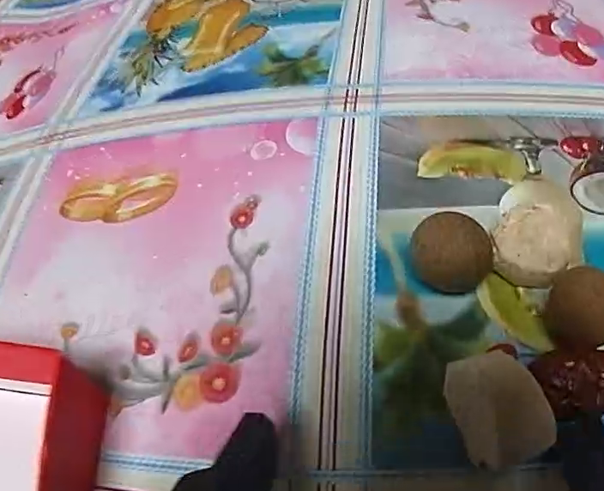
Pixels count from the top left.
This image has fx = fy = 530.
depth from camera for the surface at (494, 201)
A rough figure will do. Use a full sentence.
Measured from the camera, the surface at (494, 201) is 161mm away.
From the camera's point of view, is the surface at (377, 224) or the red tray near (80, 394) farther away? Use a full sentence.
In terms of distance to the camera, between the red tray near (80, 394) and the surface at (377, 224) the larger belongs to the surface at (377, 224).
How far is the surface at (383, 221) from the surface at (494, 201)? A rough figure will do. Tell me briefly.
Straight-line distance, the surface at (383, 221) to the surface at (494, 201): 37mm.
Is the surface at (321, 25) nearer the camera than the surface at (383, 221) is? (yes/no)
No
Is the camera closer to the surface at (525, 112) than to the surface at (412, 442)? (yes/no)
No
